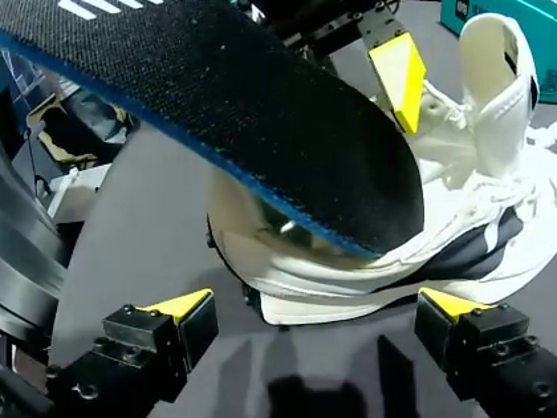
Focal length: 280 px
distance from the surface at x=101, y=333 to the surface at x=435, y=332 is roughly 26.1 cm
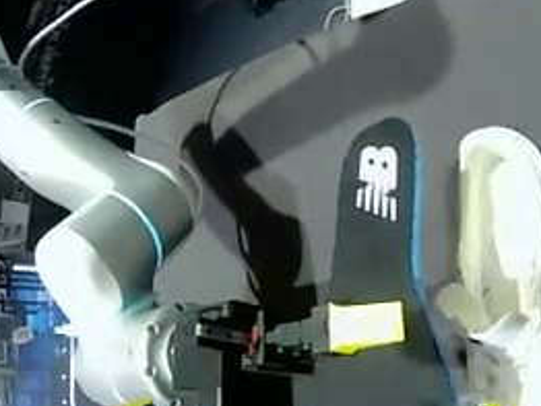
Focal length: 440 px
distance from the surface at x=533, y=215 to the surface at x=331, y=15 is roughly 163.8 cm
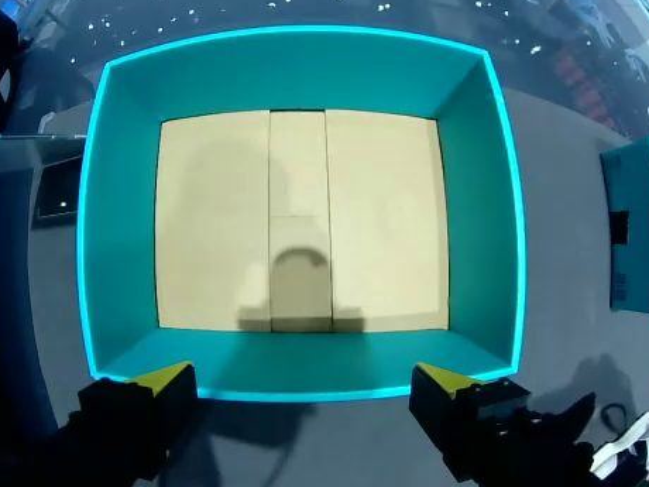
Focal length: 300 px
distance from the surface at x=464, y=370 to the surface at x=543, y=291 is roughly 25.7 cm
